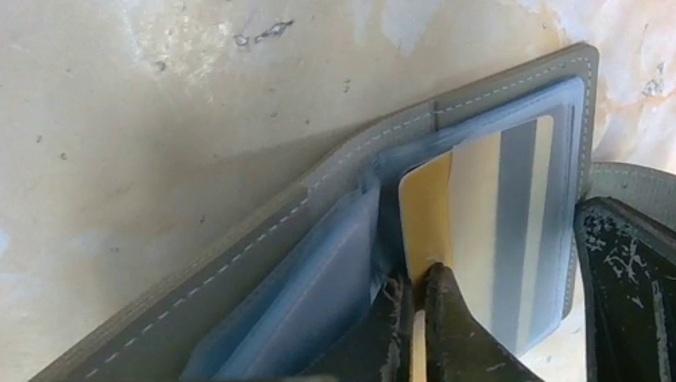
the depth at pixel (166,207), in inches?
4.5 in

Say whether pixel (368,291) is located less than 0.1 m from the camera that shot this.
no

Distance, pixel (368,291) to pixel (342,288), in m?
0.009 m

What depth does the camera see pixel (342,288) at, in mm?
123 mm

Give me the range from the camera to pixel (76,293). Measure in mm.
111 mm

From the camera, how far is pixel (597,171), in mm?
181 mm

